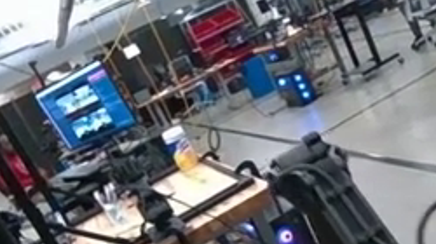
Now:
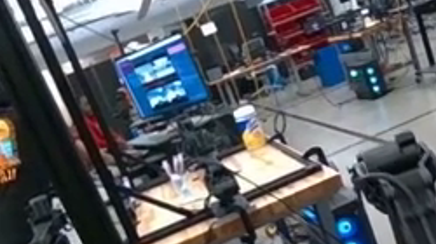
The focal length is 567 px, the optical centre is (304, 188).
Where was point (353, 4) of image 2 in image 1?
[274, 13]
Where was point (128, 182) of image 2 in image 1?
[61, 217]
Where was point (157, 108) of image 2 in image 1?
[84, 138]
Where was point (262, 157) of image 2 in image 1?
[196, 176]
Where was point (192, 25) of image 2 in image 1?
[113, 48]
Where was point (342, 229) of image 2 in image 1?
[283, 238]
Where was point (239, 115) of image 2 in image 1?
[169, 137]
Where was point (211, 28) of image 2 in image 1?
[134, 50]
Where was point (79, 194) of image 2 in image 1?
out of view
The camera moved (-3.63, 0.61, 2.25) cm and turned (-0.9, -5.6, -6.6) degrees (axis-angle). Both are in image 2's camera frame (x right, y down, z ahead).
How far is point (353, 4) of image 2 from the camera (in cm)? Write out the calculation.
Match in image 1: (274, 13)
Lens distortion: small
With the camera's turn undone = (274, 13) rotated by (0.9, 5.6, 6.6) degrees = (350, 4)
Disparity in x = 350 − 353 = -3 px, too small to triangulate
Estimated depth ≈ 600.0 cm
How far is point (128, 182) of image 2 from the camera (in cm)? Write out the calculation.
Match in image 1: (61, 217)
Lens distortion: small
With the camera's turn undone = (61, 217) rotated by (0.9, 5.6, 6.6) degrees = (123, 183)
Disparity in x = 123 − 128 = -5 px, too small to triangulate
Estimated depth ≈ 281.0 cm
